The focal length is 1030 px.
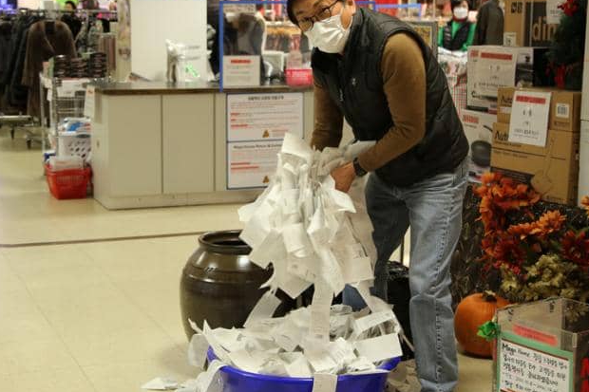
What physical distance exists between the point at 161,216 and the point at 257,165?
0.95 meters

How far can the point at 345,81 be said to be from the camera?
11.2 feet

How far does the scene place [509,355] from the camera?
10.6 ft

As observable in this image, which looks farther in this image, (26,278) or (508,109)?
(26,278)

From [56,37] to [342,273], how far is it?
7.77 metres

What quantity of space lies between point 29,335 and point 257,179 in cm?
341

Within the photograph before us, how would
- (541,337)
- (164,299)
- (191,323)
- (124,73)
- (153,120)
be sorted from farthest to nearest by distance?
1. (124,73)
2. (153,120)
3. (164,299)
4. (191,323)
5. (541,337)

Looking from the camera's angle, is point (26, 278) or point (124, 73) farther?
point (124, 73)

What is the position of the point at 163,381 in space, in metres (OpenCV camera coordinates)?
(-0.49, 0.70, 3.84)

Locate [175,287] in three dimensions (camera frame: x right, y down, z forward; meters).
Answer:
(-0.61, 0.47, 5.24)

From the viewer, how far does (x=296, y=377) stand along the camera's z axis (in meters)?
3.26

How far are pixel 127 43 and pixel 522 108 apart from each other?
5170 millimetres

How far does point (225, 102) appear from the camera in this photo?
294 inches

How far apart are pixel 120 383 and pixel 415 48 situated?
1.68 meters

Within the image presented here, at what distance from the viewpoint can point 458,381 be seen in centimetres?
385

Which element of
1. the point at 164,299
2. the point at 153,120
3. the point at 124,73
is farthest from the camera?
the point at 124,73

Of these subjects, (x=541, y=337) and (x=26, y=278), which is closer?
(x=541, y=337)

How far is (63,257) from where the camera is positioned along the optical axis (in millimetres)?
5844

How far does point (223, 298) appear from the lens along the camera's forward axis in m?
3.93

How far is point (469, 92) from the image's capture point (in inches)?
176

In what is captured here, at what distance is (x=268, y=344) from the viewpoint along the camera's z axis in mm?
3564

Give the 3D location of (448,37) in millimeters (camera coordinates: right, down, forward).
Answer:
(1887, -1941, 12669)

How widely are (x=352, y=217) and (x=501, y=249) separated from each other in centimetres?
61
